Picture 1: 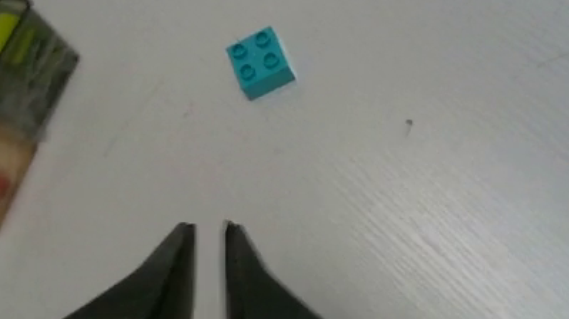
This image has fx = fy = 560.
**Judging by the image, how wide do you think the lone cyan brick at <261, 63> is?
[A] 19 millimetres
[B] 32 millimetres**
[B]

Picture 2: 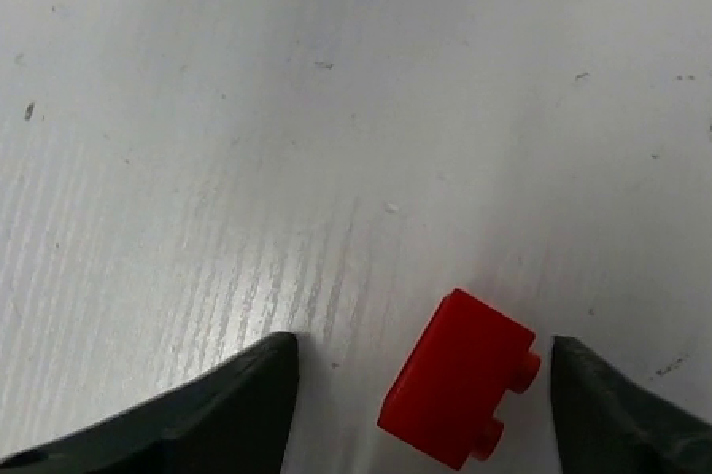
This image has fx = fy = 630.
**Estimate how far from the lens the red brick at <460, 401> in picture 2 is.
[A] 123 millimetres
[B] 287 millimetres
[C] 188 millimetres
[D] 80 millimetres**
[A]

